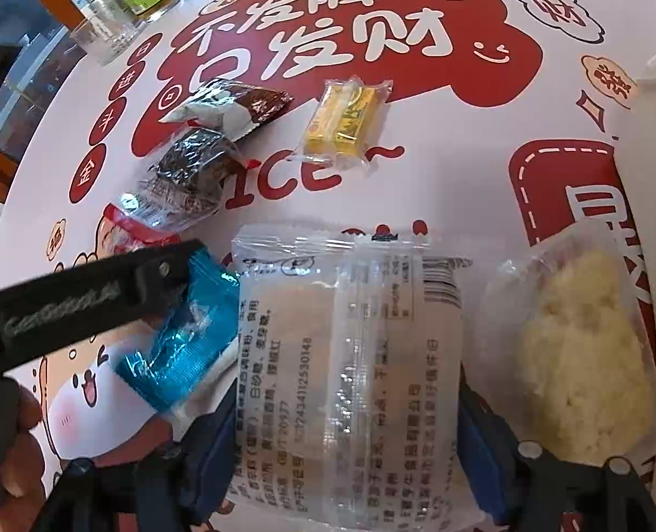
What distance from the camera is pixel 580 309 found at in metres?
0.092

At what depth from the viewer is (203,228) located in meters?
0.179

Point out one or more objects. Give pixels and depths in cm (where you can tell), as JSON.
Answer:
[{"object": "blue snack", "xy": [182, 339], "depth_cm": 13.3}, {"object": "clear white-printed biscuit pack", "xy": [348, 376]}, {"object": "pale crumbly snack", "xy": [583, 356], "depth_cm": 8.6}]

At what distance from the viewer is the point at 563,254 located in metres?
0.104

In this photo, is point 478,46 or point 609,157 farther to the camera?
point 478,46

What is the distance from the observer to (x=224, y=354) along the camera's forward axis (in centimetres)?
13.5

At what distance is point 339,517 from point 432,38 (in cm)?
26.8

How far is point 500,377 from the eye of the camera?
113 millimetres

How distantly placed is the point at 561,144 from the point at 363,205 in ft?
0.377

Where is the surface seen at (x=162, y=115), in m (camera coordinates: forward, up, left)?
(0.234, 0.128, 0.138)

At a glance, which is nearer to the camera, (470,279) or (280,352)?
(280,352)

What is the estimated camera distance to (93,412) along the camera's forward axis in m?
0.166

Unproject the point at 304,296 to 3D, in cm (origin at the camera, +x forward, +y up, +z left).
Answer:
(10.1, -0.9, 0.7)

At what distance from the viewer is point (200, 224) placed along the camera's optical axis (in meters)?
0.180

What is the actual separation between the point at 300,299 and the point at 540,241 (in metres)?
0.109

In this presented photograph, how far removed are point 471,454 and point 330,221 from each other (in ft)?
0.384

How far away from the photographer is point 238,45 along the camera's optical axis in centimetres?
24.1

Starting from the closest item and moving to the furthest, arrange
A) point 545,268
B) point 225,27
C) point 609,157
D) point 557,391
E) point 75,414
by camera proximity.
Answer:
point 557,391 < point 545,268 < point 609,157 < point 75,414 < point 225,27
